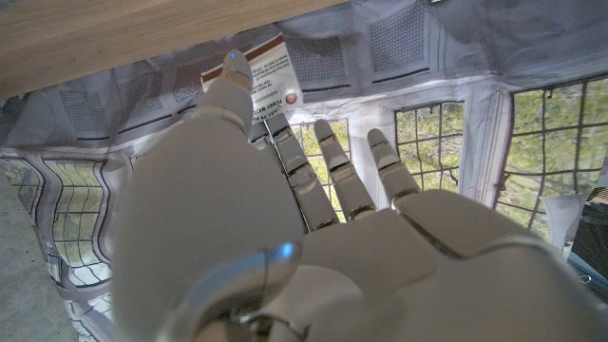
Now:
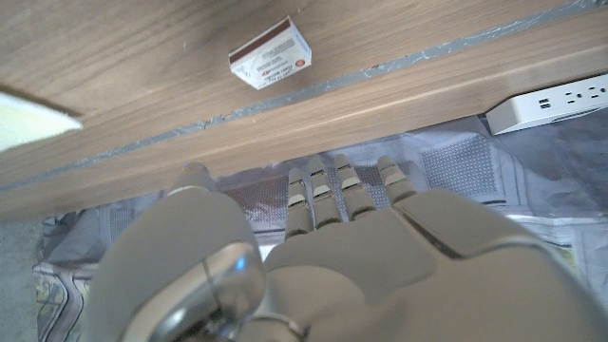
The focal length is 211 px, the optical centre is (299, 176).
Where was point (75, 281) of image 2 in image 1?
[46, 162]
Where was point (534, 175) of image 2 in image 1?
[452, 39]
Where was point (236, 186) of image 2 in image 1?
[191, 62]
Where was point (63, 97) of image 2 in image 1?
out of view
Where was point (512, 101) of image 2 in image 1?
out of view
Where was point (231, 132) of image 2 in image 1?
out of view
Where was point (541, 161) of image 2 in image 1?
[461, 28]
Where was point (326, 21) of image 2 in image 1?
out of view
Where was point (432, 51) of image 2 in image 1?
out of view
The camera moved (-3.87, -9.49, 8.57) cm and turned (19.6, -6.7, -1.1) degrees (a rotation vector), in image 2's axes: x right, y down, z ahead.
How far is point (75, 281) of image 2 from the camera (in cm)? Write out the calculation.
Match in image 1: (46, 162)
Lens distortion: small, but non-square pixels can throw off triangulation
Estimated depth ≈ 58.6 cm
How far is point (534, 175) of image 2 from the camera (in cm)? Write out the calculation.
Match in image 1: (452, 39)
Lens distortion: small, but non-square pixels can throw off triangulation
Estimated depth ≈ 36.8 cm
